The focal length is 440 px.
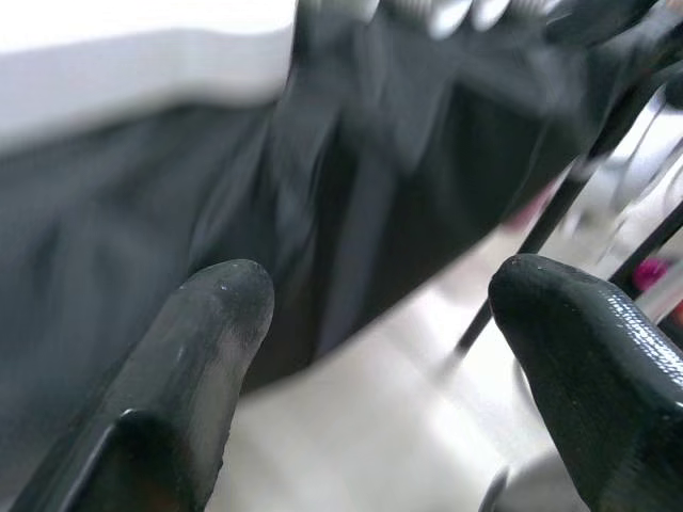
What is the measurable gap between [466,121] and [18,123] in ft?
0.677

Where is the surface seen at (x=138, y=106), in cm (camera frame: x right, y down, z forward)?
(-9.0, -6.4, 18.4)

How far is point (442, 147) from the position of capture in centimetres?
23.1

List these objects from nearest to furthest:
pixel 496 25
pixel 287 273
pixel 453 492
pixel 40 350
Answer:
pixel 40 350, pixel 287 273, pixel 496 25, pixel 453 492

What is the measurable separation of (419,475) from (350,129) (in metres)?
0.785

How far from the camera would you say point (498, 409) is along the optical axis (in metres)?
0.908

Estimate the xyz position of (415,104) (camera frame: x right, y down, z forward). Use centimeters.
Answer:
(3.5, -7.6, 22.0)

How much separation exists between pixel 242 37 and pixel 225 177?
0.078 m

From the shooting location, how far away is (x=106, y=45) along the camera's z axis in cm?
16.3

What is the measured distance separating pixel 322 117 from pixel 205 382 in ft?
0.495

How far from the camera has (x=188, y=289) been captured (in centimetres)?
7.7

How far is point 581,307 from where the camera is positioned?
0.233 ft

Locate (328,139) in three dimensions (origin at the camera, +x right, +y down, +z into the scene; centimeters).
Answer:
(-0.8, -4.9, 18.5)

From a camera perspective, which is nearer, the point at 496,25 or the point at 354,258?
the point at 354,258

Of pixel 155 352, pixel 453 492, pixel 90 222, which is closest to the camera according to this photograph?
pixel 155 352

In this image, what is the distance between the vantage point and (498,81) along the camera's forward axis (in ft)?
0.816

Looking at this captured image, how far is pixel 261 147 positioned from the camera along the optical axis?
0.176 meters

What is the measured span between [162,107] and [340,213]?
0.093m

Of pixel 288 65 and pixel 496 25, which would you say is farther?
pixel 496 25

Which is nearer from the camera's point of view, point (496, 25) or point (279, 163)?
point (279, 163)

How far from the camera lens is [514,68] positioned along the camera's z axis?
266 millimetres

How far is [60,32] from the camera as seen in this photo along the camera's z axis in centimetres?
15.6

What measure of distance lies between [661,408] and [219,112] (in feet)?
0.618
